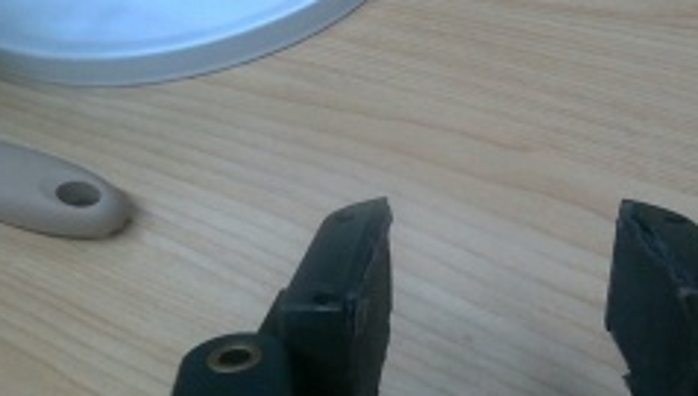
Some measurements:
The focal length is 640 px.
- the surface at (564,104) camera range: 20.6 cm
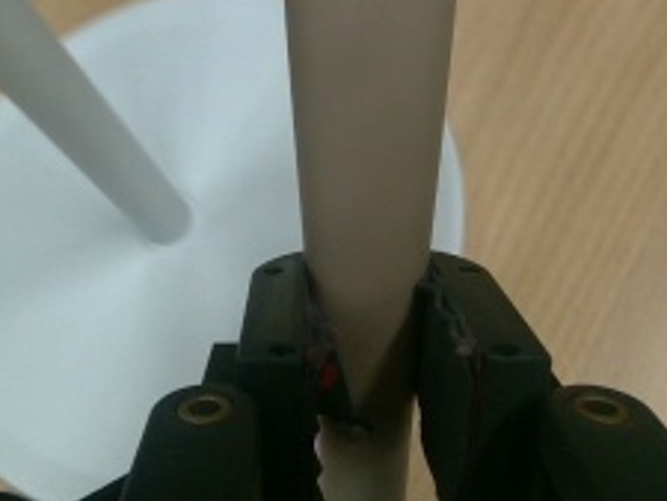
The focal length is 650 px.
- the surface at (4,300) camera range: 23.4 cm
